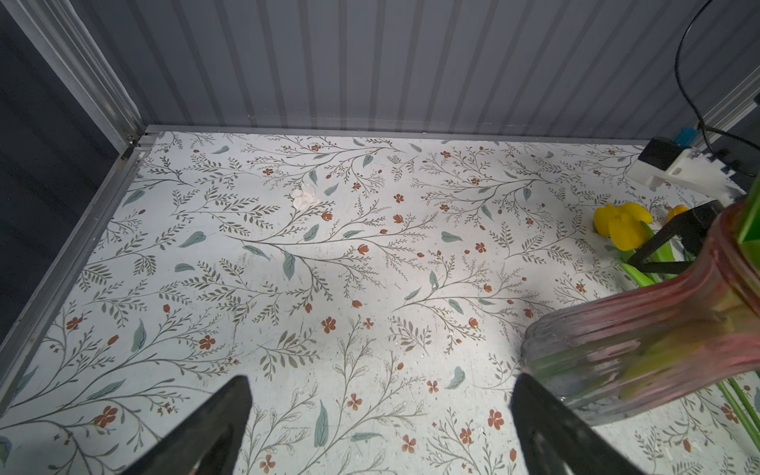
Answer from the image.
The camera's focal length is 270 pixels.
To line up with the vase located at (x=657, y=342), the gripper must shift right.
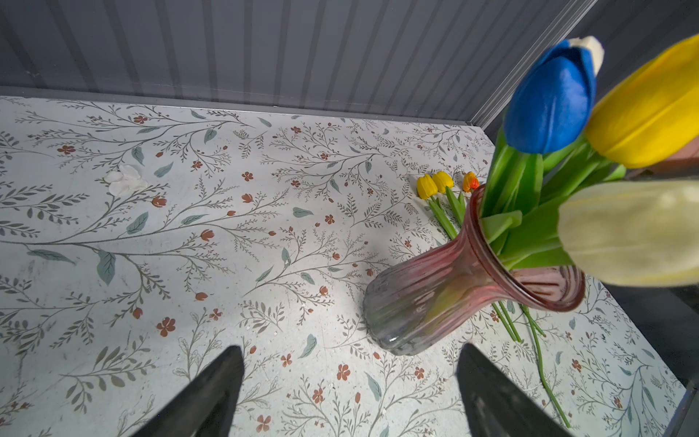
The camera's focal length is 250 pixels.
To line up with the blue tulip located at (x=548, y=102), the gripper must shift right.
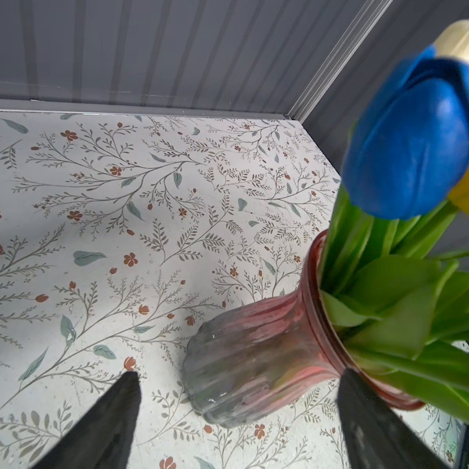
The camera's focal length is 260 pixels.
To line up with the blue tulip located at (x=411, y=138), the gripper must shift right.
